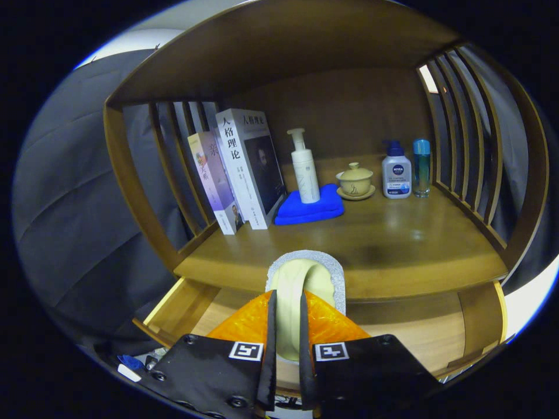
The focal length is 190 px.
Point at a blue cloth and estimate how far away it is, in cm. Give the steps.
Pixel: (297, 212)
Edges: (277, 212), (341, 198)
Apparent size = √((341 - 277)² + (212 - 198)²) = 66 px
Real size ≈ 13.0 cm
Depth = focal length · real size / apparent size = 190 · 13.0 / 66 = 37.4 cm
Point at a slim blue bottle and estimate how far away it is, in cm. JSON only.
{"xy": [421, 148], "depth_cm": 29.4}
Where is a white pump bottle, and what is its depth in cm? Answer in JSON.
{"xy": [302, 159], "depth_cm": 37.1}
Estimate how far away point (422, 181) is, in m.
0.335
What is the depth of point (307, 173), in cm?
38.2
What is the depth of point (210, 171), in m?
0.317
